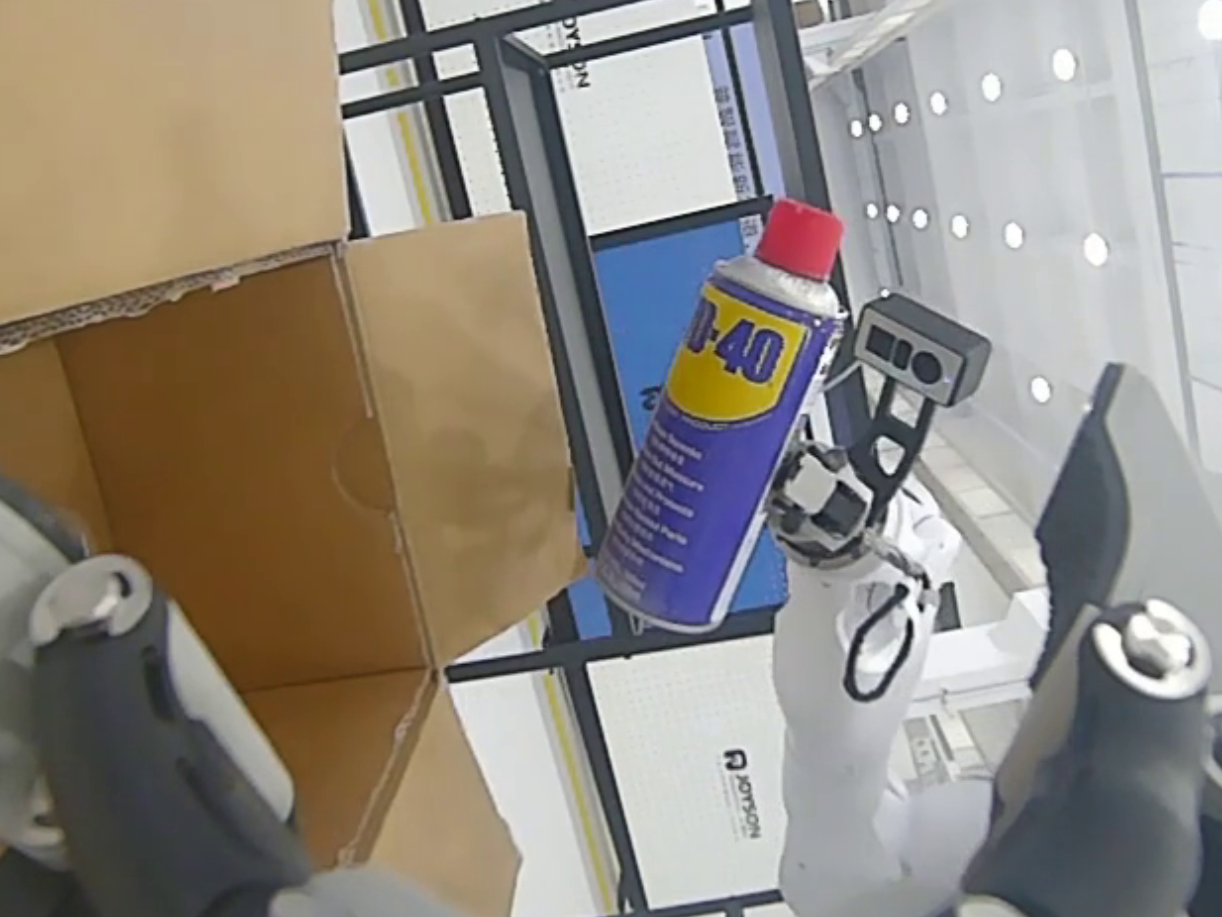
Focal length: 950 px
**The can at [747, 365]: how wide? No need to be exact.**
Approx. 59 mm.

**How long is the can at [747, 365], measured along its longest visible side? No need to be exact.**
Approx. 195 mm.

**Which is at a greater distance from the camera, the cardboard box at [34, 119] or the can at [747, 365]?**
The can.

